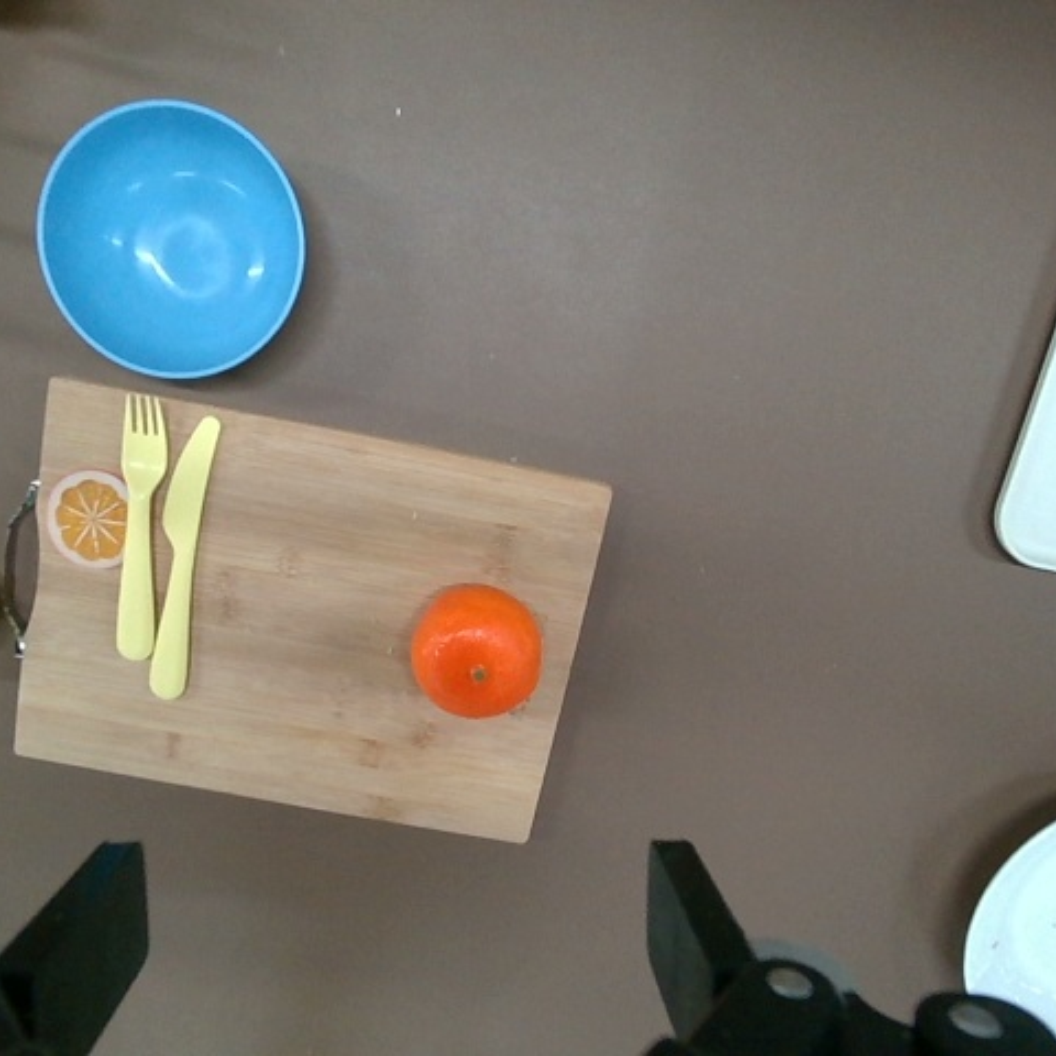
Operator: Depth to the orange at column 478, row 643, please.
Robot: The orange at column 478, row 643 sits about 462 mm away.
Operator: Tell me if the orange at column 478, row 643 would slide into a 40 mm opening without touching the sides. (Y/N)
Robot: N
